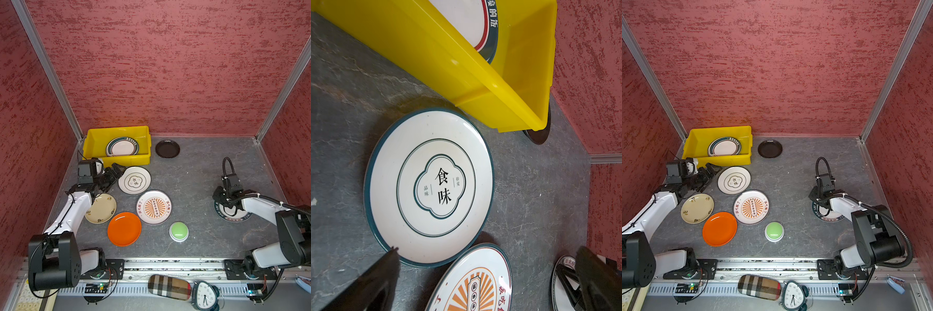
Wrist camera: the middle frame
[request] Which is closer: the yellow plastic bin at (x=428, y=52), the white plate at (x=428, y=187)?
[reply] yellow plastic bin
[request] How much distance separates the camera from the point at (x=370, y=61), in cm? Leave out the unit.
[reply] 20.0
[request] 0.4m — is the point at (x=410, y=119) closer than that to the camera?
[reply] yep
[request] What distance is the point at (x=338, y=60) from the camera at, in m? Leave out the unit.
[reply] 0.183
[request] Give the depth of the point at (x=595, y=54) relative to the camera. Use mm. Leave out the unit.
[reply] 393
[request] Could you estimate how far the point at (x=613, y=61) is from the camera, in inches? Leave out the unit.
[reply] 15.4
